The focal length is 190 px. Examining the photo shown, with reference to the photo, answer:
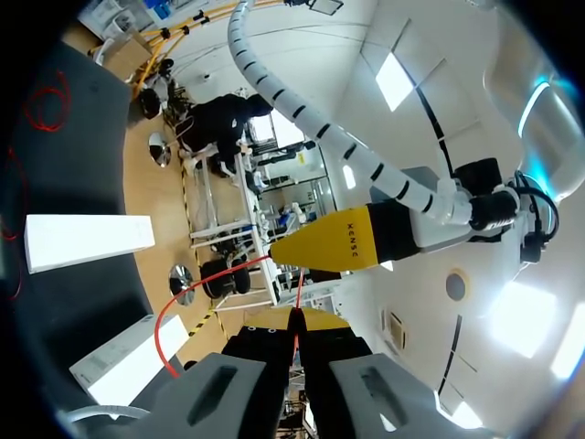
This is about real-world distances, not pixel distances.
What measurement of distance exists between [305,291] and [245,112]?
4349 mm

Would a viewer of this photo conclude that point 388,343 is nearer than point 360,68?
No

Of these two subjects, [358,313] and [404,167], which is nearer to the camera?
[404,167]

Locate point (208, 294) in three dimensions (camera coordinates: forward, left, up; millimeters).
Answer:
(1316, 689, -553)

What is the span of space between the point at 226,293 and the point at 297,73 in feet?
11.00

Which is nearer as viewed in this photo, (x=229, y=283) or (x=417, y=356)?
(x=229, y=283)

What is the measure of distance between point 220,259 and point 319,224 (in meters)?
2.62

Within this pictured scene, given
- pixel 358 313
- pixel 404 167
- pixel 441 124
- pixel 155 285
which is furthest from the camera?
pixel 358 313

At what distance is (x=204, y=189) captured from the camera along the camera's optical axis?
7.803 ft

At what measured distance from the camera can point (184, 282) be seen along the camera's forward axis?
145.3 centimetres

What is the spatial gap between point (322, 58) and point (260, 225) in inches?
101.14

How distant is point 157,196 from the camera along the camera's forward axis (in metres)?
1.38

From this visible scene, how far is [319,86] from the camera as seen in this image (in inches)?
111.23

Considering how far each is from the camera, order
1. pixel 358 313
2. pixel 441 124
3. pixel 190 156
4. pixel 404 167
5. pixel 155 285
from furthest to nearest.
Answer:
pixel 358 313
pixel 404 167
pixel 190 156
pixel 441 124
pixel 155 285

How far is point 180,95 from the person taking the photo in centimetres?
168.1

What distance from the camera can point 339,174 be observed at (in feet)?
17.67

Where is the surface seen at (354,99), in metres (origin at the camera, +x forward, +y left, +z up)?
(2.904, -1.047, 2.294)

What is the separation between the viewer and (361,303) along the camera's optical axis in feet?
14.71

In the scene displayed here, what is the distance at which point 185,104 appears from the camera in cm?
185.9

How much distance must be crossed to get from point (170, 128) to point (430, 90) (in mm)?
2747

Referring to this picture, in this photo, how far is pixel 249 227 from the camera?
5.966 feet

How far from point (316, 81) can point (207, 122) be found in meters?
2.44

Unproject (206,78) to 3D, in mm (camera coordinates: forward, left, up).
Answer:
(1832, 1235, 1971)
